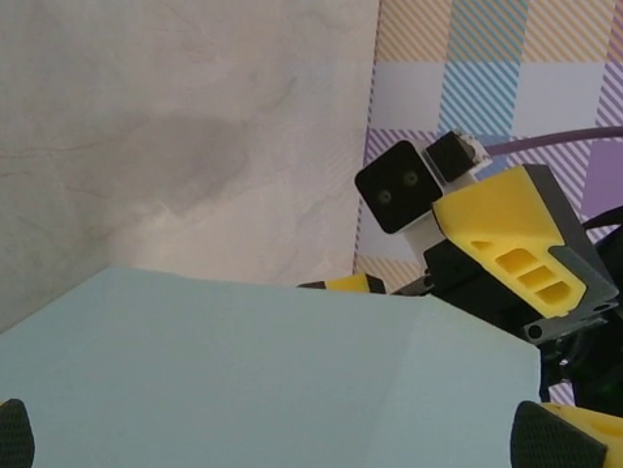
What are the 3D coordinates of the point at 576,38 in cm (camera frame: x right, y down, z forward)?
(30.7, -22.7, 62.1)

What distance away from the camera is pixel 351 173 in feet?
1.98

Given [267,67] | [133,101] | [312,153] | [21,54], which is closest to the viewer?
[21,54]

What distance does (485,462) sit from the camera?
12.5 cm

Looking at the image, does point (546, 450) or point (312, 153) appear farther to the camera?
point (312, 153)

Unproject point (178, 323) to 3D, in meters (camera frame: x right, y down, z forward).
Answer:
(-0.048, 0.032, 0.180)

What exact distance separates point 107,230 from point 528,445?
0.630ft

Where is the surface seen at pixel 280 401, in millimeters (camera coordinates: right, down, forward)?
(-9, 46, 141)

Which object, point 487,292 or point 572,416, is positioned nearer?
point 572,416

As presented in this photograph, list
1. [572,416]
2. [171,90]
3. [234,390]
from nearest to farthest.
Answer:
1. [572,416]
2. [234,390]
3. [171,90]

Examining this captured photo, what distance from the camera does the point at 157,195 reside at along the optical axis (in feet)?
0.85

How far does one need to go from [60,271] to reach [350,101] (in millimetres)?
414

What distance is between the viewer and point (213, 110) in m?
0.30

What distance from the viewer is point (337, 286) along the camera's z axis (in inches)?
9.76

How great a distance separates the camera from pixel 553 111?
0.64 meters

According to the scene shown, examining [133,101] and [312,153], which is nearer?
[133,101]

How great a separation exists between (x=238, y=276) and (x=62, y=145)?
182 millimetres

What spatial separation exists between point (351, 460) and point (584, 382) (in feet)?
0.70

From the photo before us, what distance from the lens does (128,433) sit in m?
0.13

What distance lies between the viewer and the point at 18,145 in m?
0.18

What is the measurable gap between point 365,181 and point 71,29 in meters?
0.16

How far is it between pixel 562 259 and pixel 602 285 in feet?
0.07

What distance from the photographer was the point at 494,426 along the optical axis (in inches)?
5.34
